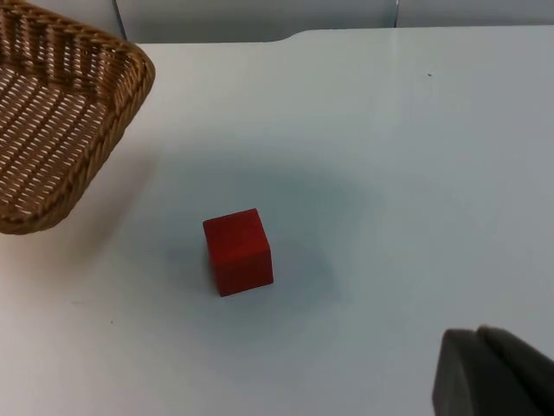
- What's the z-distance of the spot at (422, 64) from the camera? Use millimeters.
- 695 millimeters
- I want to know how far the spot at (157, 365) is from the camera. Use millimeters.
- 428 millimeters
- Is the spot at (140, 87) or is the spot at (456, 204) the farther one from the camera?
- The spot at (456, 204)
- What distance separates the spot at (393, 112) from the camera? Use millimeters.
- 632 millimeters
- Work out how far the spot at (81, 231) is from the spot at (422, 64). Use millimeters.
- 472 millimeters
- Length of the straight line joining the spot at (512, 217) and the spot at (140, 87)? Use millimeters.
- 365 millimeters
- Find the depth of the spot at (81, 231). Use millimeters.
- 530 millimeters
